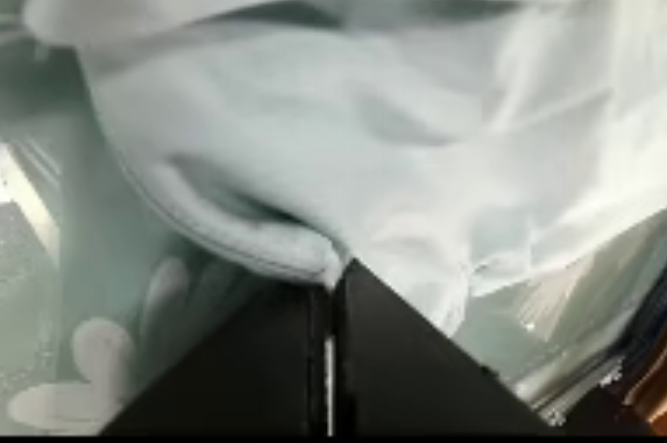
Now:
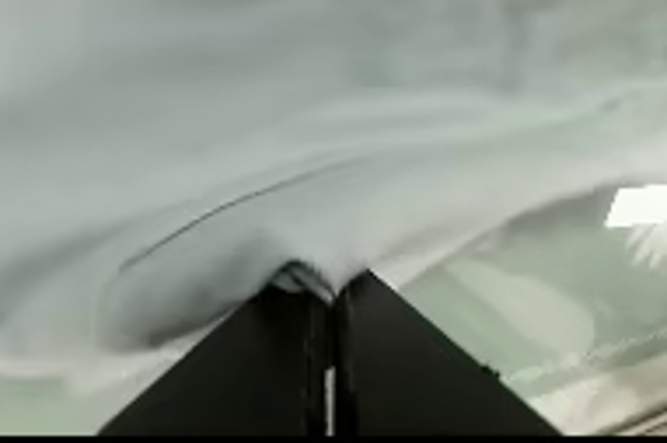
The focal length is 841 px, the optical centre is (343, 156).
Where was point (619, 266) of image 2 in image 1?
[506, 338]
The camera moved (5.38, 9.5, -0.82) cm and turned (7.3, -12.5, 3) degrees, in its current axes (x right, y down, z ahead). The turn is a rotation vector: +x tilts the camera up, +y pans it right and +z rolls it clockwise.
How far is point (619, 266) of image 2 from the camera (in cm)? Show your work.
In image 1: (506, 338)
Lens distortion: small
Corrected for the turn = (506, 338) rotated by (-7.3, 12.5, -3) degrees = (733, 457)
Parallax in y = 457 - 266 = 191 px
Pixels from centre = 457 - 156 = 301 px
Depth = (focal length * move down - pixels from centre * move ahead) / parallax = (841 * 9.5 - 301 * (-0.82)) / 191 = (7989.5 - (-246.82)) / 191 = 8236.32 / 191 = 43.1 cm
